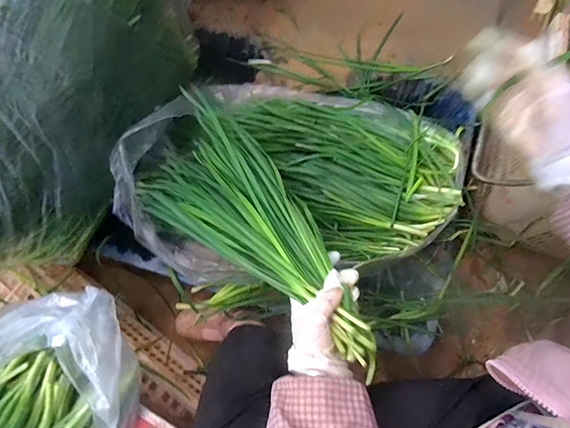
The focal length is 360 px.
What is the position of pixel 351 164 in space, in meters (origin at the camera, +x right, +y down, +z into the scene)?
(0.113, -0.084, 0.617)

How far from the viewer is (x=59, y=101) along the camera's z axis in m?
0.51

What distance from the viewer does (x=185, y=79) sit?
75.5 centimetres

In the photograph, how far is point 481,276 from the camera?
2.590 ft

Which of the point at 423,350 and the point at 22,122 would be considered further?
the point at 423,350

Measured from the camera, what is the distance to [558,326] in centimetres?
75.8

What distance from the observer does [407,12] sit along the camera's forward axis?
84.7cm

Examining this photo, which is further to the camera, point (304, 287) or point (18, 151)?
point (18, 151)

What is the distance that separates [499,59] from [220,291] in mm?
529

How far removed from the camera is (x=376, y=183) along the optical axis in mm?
593

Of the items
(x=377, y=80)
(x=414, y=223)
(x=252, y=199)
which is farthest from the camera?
(x=377, y=80)

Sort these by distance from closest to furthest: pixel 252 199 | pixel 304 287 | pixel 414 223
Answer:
pixel 304 287
pixel 252 199
pixel 414 223

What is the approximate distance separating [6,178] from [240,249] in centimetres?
32.6

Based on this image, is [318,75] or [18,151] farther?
[318,75]

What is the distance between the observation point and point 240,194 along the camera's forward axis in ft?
1.52

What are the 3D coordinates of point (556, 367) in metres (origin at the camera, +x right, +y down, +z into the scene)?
(0.189, 0.107, 0.251)

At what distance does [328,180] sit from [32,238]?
47.9 centimetres

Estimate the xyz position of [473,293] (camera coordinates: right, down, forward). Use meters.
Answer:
(0.400, 0.169, 0.767)

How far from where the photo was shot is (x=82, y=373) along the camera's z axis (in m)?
0.29

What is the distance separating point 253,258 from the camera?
0.43 metres

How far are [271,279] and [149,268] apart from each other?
0.36 metres

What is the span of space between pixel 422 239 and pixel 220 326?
0.43 metres

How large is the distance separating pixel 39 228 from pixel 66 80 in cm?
22.9
